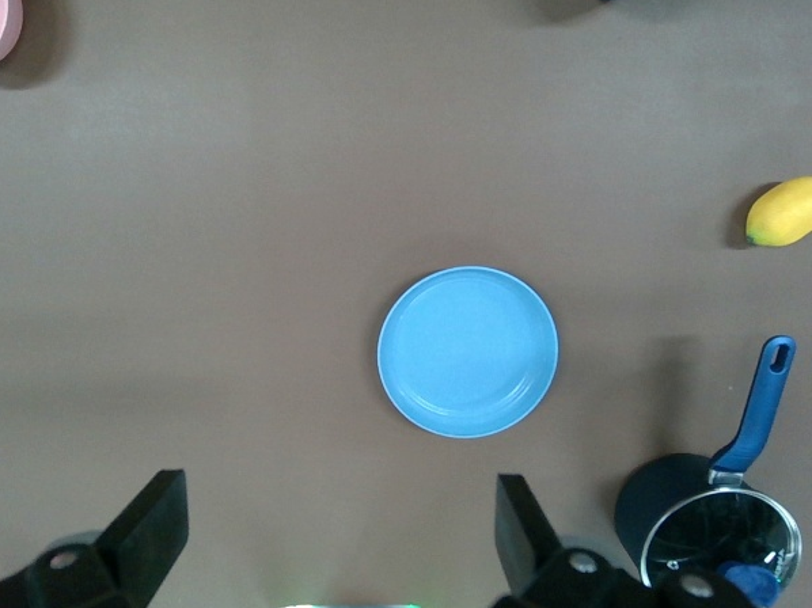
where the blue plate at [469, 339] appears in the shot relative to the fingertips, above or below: above
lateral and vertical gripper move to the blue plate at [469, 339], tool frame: right 11.4 centimeters, down 4.0 centimeters
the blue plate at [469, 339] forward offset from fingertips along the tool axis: 42.5 centimeters
